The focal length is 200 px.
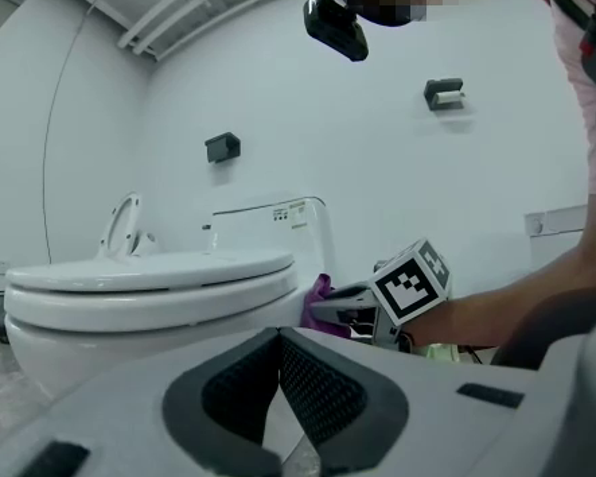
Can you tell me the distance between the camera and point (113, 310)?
0.353 feet

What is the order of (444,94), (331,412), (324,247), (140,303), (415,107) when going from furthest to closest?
(415,107) > (444,94) > (324,247) > (140,303) > (331,412)

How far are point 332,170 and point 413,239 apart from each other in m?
0.438

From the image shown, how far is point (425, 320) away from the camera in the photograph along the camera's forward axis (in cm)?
21.9

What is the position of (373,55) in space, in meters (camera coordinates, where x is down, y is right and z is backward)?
(-0.947, 0.423, -0.819)

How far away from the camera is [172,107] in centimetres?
126.7

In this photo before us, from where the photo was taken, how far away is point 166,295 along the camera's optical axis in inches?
5.42

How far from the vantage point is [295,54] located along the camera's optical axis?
95.6cm

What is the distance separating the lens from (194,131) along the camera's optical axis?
3.780ft

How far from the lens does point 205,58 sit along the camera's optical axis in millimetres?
1211

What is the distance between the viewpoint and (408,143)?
0.769 m

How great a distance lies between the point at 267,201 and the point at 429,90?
0.856 m

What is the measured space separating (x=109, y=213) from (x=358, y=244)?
5.690 ft

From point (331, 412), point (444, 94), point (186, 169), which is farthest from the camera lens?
point (186, 169)

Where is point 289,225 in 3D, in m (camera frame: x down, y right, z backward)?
(-0.036, -0.022, -0.564)

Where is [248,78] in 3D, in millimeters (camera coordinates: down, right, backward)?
(-1012, -294, -1047)

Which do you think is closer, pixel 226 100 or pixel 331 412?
pixel 331 412

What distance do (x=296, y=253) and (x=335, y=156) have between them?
548 millimetres

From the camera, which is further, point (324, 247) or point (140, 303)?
point (324, 247)

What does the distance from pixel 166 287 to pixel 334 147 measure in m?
0.896

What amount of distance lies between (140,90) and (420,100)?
2.340m

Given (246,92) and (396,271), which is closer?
(396,271)

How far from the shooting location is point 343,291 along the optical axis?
1.073 feet
